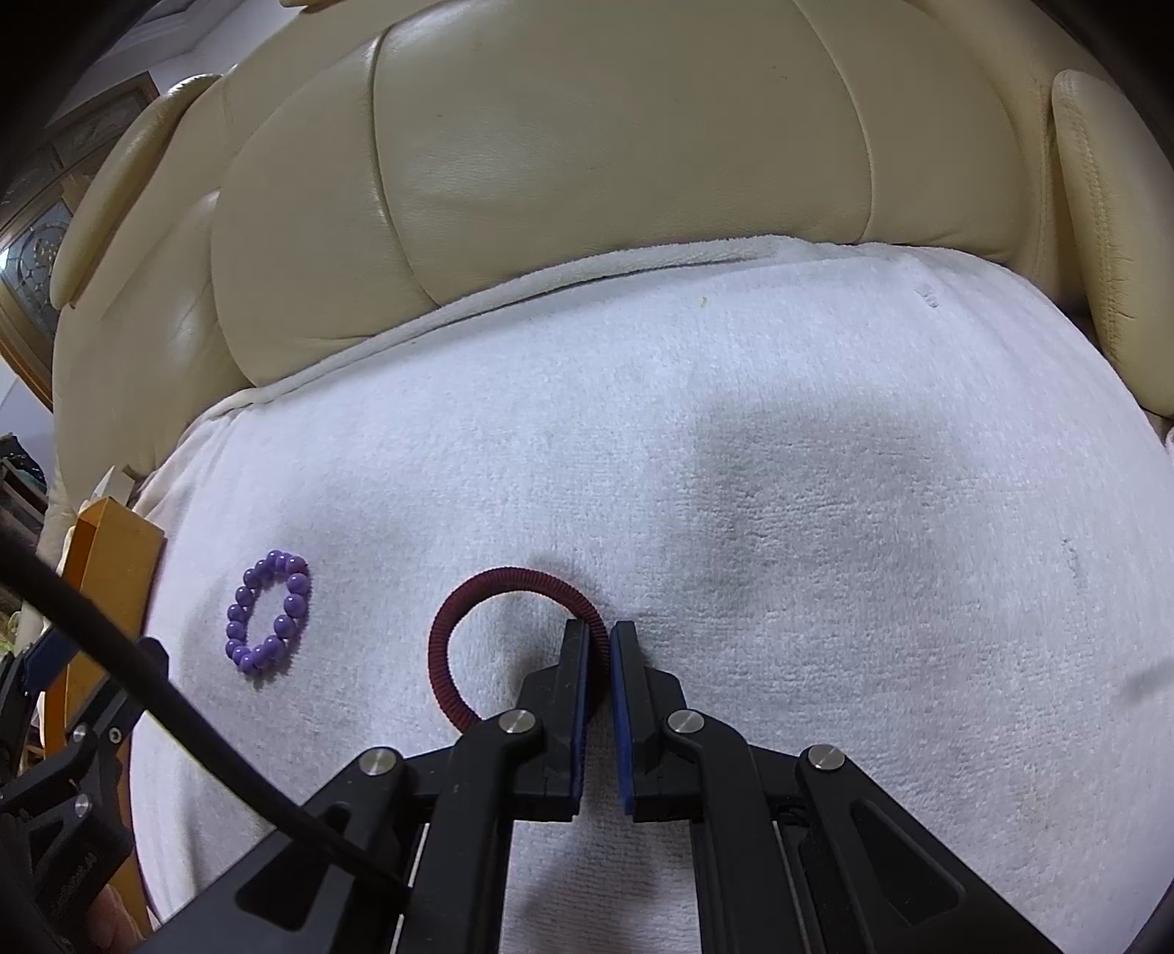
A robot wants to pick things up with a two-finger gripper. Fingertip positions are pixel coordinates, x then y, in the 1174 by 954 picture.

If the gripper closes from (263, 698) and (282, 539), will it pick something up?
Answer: Yes

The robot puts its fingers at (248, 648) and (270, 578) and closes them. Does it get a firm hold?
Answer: No

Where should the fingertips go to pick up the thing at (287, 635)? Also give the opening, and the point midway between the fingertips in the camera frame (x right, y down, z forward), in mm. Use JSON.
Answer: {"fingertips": [[238, 695], [302, 534]], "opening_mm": 77, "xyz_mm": [-138, 40, 150]}

